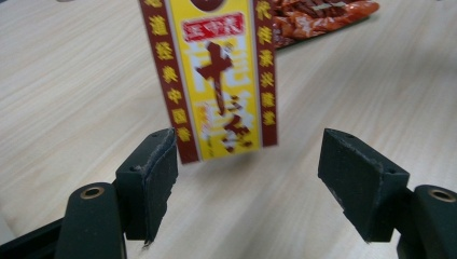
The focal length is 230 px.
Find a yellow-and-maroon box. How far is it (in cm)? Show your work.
Position in the image: (211, 40)
Opposite edges: (161, 81), (274, 76)
Size in pixels = sqrt((274 - 161)^2 + (81 - 76)^2) = 113 px
Actual size ≈ 6.1 cm
Depth = focal length * actual size / size in pixels = 230 * 6.1 / 113 = 12.4 cm
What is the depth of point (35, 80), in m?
0.246
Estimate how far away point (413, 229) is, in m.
0.063
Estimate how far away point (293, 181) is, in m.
0.159
